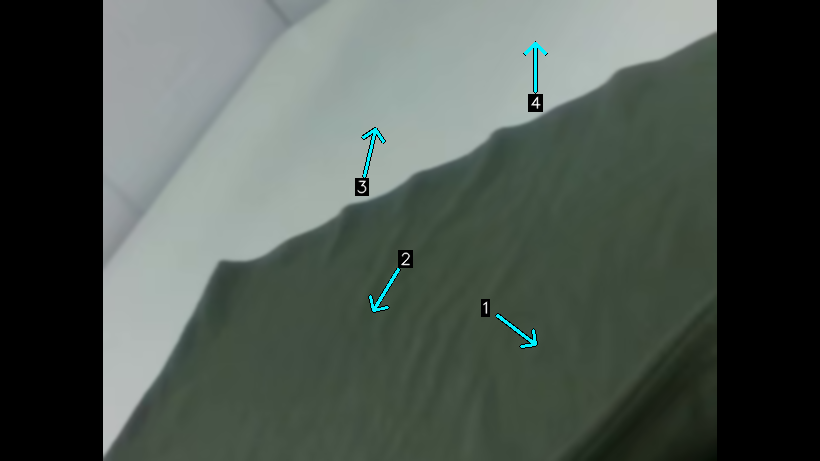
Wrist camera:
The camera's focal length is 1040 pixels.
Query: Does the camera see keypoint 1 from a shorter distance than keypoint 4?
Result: Yes.
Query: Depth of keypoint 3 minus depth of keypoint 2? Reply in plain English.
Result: Along the viewing axis, keypoint 3 lies beyond keypoint 2 by 24.5 cm.
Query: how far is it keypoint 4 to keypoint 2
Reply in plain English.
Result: From keypoint 4 to keypoint 2 it is 24.2 cm.
